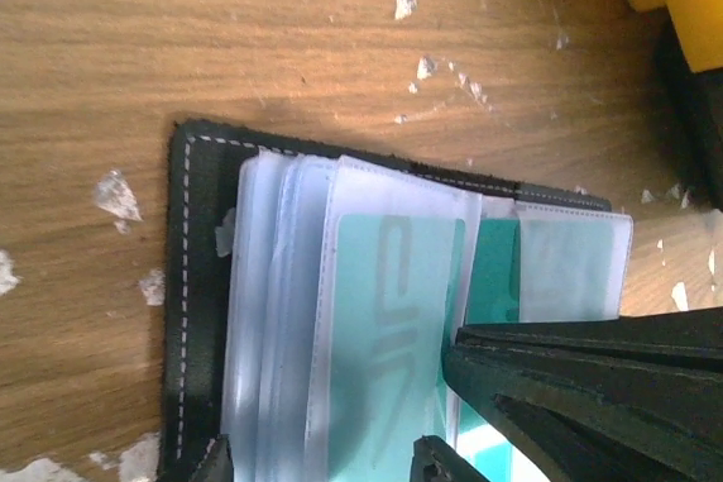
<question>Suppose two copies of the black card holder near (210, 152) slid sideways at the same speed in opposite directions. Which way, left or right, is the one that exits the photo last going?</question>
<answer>right</answer>
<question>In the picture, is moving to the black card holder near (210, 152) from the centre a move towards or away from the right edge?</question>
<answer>away from</answer>
